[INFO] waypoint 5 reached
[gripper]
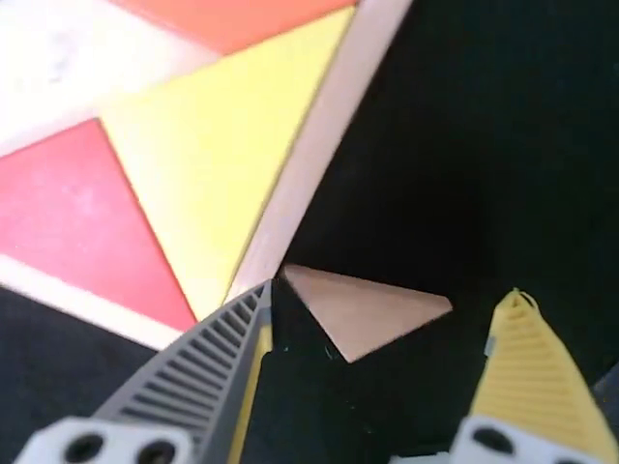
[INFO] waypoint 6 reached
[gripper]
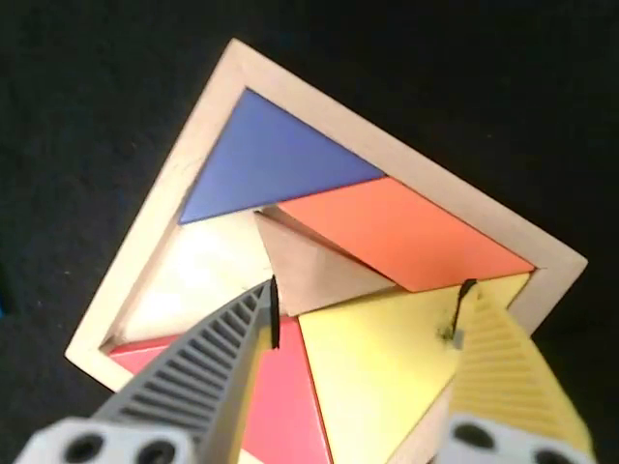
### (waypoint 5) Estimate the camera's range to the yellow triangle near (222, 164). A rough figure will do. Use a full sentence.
The depth of the yellow triangle near (222, 164) is 125 mm.

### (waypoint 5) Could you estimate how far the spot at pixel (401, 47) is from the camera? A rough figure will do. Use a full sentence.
Relative to the camera, the spot at pixel (401, 47) sits at a depth of 113 mm.

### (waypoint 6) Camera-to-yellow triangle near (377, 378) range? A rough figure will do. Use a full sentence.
The camera depth at the yellow triangle near (377, 378) is 144 mm.

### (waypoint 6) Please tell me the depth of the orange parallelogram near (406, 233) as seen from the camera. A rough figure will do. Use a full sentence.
The camera depth at the orange parallelogram near (406, 233) is 135 mm.

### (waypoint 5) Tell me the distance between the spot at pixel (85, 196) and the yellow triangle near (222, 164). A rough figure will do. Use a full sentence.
Measured in 3D, the distance from the spot at pixel (85, 196) to the yellow triangle near (222, 164) is 42 mm.

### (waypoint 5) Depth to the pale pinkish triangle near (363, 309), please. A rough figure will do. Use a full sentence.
The pale pinkish triangle near (363, 309) sits 136 mm from the camera.

